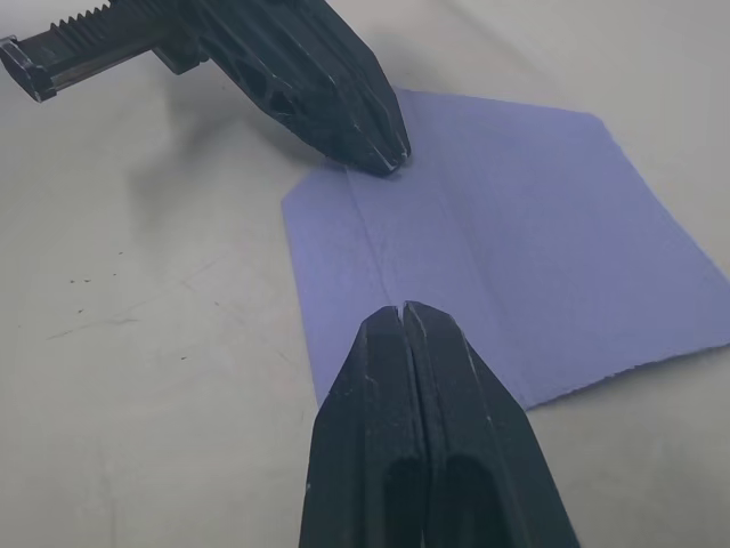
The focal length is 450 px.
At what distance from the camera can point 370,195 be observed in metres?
0.135

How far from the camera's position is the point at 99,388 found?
0.369 ft

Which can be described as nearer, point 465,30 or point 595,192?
point 595,192

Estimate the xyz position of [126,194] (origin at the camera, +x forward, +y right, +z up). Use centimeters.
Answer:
(14.6, -7.9, 2.5)

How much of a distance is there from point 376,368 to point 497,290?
57mm

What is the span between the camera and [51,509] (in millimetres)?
97

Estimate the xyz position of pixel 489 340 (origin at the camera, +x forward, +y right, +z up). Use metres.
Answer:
(0.108, 0.030, -0.017)

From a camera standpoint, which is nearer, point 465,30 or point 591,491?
point 591,491

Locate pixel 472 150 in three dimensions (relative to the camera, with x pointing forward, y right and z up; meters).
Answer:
(0.142, 0.034, 0.038)

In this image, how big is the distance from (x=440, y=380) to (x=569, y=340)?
0.054 metres

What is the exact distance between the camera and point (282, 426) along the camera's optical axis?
0.337 ft

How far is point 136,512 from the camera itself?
0.314 feet

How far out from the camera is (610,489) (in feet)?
0.304

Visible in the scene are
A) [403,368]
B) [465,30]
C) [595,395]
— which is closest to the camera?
[403,368]

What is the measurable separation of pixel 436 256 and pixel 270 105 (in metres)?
0.062

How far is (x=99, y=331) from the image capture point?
12.1cm

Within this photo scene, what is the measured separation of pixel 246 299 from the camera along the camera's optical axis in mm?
122

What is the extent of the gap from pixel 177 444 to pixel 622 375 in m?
0.105

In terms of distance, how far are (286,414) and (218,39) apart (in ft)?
0.331

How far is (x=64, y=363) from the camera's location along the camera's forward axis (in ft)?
0.383

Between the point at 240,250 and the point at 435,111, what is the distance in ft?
0.270

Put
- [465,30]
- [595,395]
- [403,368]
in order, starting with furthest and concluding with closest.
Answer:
[465,30]
[595,395]
[403,368]
